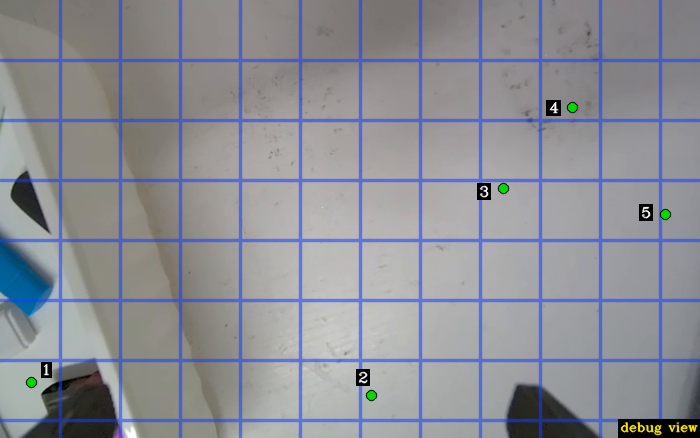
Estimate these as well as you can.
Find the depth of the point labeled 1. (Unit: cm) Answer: Approx. 20.5 centimeters.
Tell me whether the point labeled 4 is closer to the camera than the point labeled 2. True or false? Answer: True.
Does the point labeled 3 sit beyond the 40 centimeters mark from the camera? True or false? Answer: False.
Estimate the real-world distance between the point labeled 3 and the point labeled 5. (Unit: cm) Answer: Approx. 6.0 centimeters.
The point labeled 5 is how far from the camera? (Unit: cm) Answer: Approx. 17.9 centimeters.
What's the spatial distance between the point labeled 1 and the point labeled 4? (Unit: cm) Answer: Approx. 27.6 centimeters.
